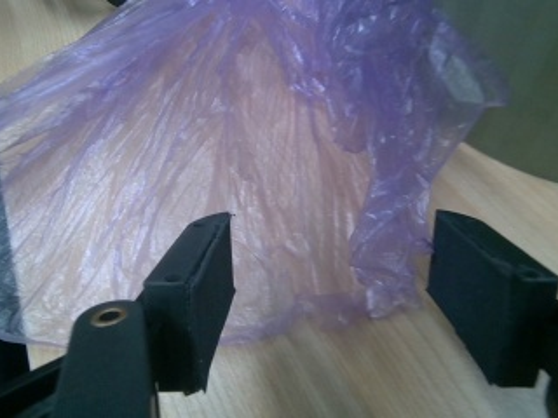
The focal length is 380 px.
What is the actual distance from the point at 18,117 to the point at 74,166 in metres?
0.048

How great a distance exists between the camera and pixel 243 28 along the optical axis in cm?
20.8

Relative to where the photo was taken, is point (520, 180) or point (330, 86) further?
point (330, 86)

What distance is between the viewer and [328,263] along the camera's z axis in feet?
0.438

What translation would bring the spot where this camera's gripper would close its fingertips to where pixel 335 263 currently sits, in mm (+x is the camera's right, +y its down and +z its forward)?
(5, 13, 21)

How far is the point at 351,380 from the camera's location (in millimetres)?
111

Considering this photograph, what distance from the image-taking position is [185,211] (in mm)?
149

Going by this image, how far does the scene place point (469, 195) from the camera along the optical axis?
144 millimetres

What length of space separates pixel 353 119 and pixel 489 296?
0.368ft

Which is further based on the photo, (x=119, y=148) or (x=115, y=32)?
(x=115, y=32)

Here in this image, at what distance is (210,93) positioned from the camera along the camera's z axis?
18.5cm

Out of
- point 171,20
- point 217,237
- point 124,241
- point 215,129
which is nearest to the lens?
point 217,237

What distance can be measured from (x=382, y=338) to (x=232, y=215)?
6.9cm

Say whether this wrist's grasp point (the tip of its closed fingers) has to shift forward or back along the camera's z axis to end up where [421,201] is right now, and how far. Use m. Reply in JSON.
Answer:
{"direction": "forward", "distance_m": 0.025}

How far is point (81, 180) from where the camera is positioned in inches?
6.46

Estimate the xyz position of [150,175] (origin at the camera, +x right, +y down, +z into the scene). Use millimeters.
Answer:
(-53, -14, 161)

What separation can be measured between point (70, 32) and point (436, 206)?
23.6cm

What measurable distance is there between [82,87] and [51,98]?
0.016 m

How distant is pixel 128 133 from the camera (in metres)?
0.176

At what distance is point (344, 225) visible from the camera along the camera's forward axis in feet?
0.465

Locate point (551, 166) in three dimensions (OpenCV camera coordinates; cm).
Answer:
(10.5, -1.6, 13.9)

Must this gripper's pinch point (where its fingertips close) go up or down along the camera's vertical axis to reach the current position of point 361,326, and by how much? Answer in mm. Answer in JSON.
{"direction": "down", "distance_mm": 31}

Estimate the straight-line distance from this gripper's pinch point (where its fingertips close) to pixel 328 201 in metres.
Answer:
0.038

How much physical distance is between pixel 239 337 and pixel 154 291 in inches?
2.28

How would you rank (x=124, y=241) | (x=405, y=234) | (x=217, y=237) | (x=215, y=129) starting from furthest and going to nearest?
(x=215, y=129)
(x=124, y=241)
(x=405, y=234)
(x=217, y=237)

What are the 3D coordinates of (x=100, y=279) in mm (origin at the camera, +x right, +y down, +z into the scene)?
(-63, 25, 137)
